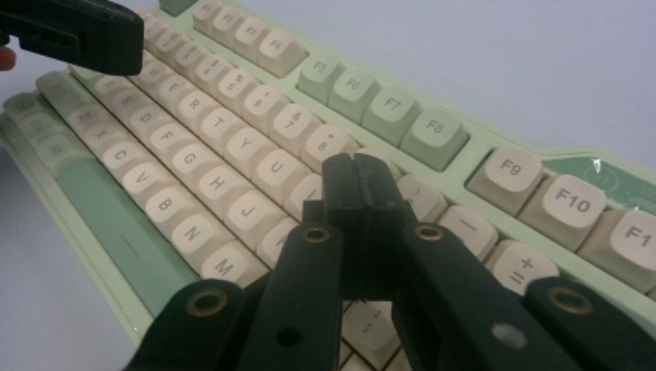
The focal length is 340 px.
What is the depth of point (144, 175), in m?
0.135
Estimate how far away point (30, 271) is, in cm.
15.2
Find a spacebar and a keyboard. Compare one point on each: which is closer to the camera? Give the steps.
Spacebar: at (158, 274), depth ≈ 11.5 cm
Keyboard: at (169, 156), depth ≈ 13.9 cm
Compare the depths: 11.5 < 13.9
Closer: spacebar
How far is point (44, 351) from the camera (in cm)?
13.3
